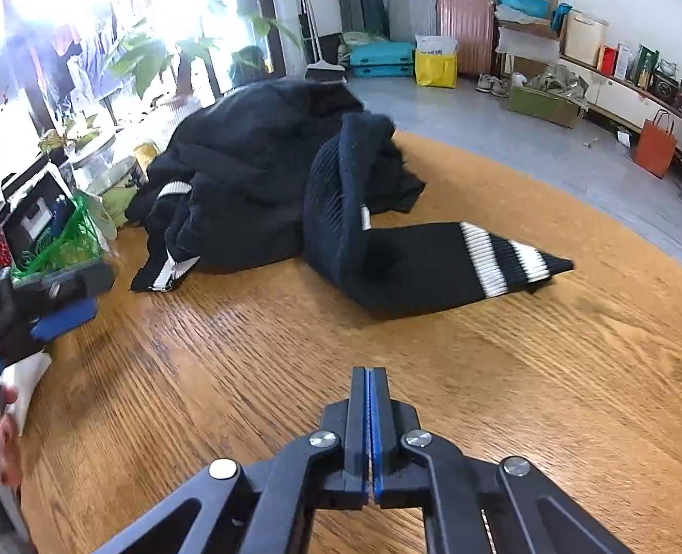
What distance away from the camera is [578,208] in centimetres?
27.6

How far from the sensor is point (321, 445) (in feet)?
0.243

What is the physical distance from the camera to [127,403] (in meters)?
0.187

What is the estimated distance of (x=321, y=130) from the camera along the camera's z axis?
29.6 centimetres

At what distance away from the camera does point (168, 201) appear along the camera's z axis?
0.939ft

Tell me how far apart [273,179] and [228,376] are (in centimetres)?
17.2

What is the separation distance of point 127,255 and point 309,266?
221 millimetres

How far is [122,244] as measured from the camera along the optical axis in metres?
0.316

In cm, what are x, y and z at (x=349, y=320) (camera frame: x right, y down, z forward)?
(0.5, 2.9, 21.3)

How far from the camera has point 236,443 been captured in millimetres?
165

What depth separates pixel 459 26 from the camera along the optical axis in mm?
1529

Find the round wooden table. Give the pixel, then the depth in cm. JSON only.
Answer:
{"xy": [592, 370], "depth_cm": 16.6}

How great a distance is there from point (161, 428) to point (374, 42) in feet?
8.469

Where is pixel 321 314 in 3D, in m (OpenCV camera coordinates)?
(-0.013, 0.026, 0.218)

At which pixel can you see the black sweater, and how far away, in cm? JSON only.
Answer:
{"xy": [256, 189], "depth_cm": 26.8}

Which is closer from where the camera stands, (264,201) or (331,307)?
(331,307)

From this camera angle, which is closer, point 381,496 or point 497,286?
point 381,496

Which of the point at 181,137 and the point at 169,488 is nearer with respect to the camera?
the point at 169,488

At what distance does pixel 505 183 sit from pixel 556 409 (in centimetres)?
25.2
